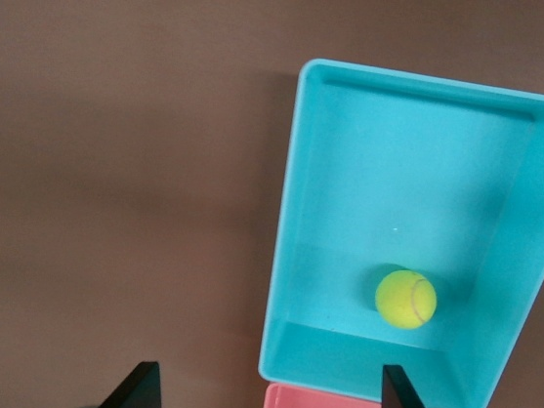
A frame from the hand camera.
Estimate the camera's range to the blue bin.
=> 39.5 centimeters
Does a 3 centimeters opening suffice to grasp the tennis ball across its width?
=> nope
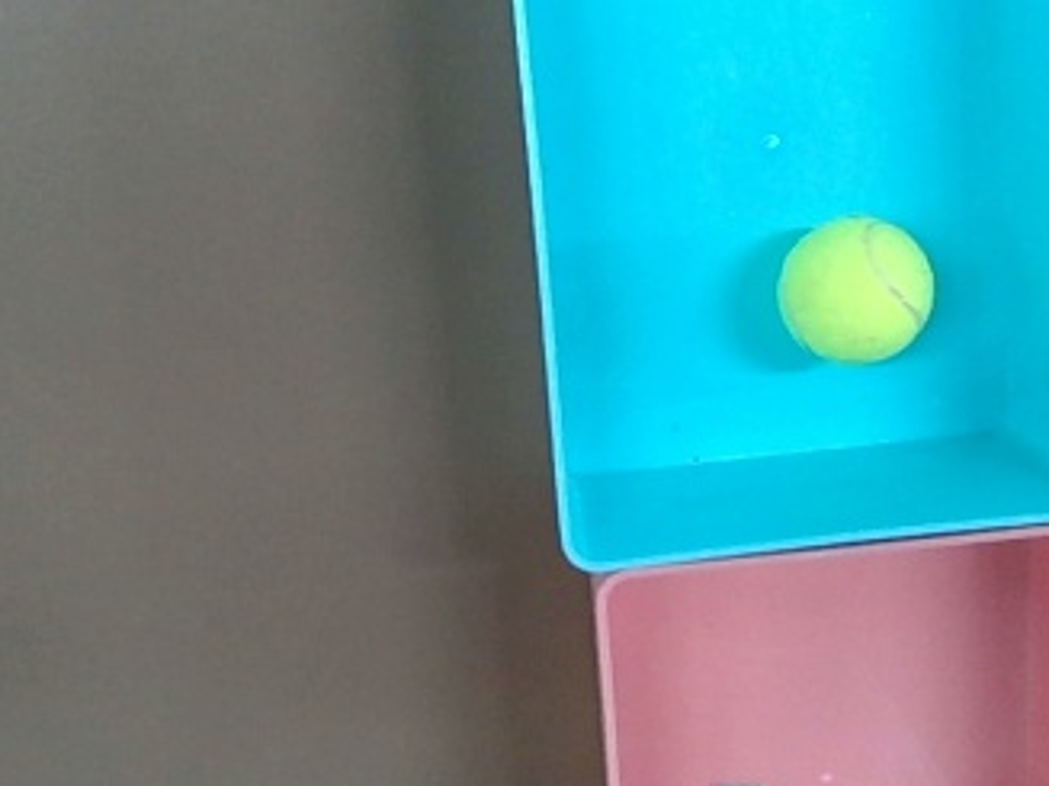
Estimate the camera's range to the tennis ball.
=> 53.0 centimeters
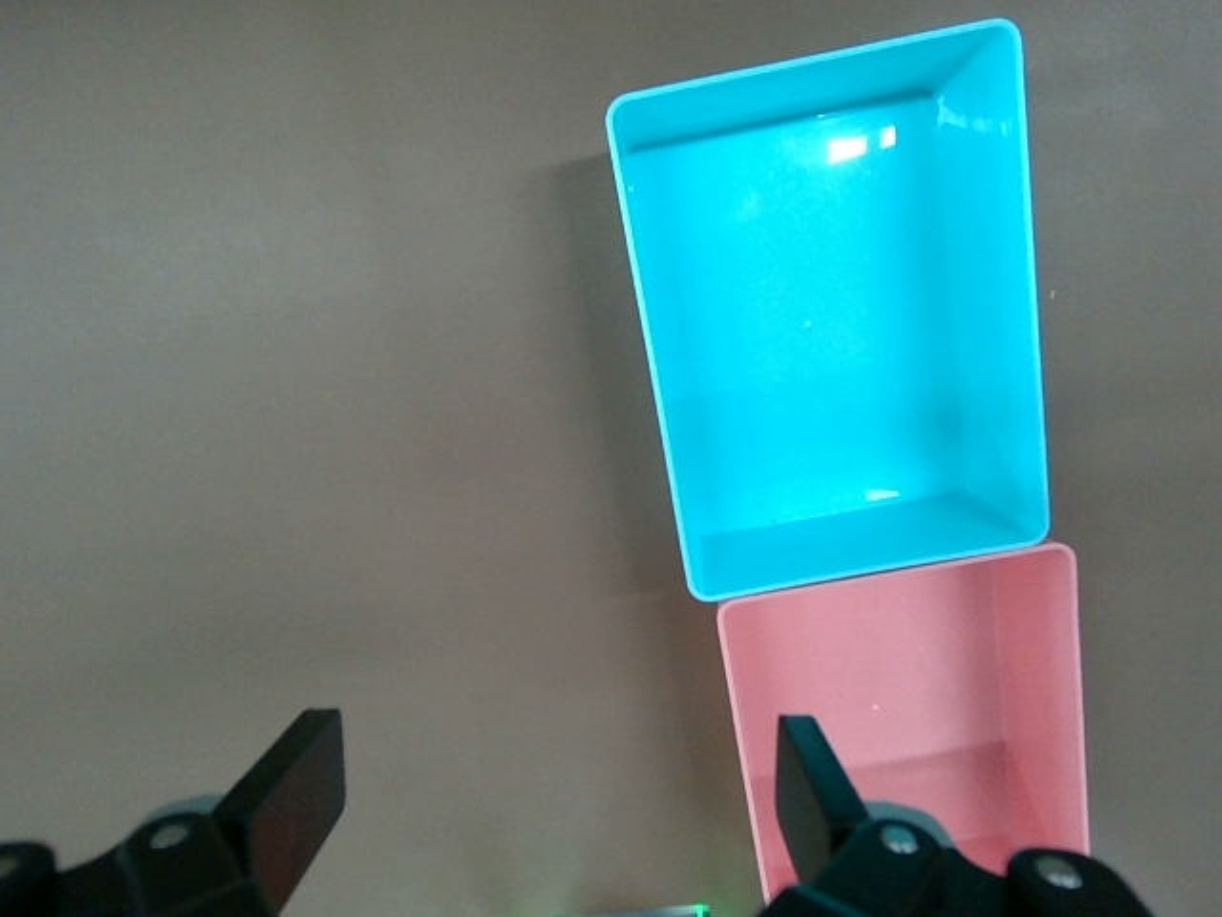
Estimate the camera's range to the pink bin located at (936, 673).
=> 60.9 centimeters
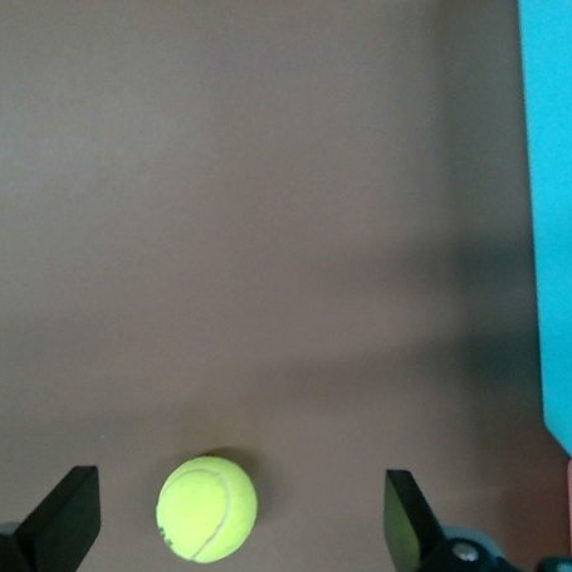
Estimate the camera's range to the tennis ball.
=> 29.6 centimeters
